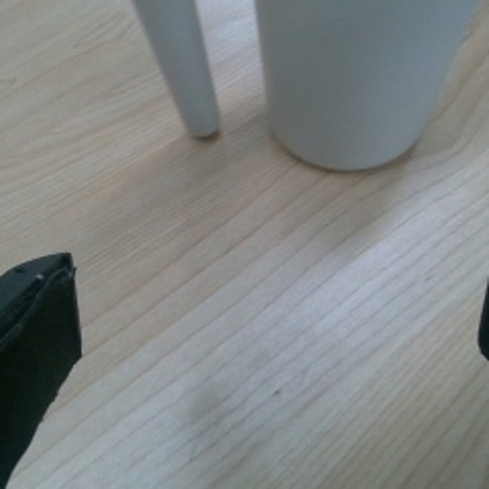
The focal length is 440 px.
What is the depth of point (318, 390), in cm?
15.3
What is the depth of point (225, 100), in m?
0.216
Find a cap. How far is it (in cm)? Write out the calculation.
Pixel: (180, 62)
Endpoints: (161, 73), (204, 55)
Size in the image = √((204 − 161)² + (73 − 55)²) = 47 px
Actual size ≈ 1.8 cm
Distance from the camera = focal length × actual size ÷ size in the image = 440 × 1.8 ÷ 47 = 16.9 cm
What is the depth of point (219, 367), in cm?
16.1
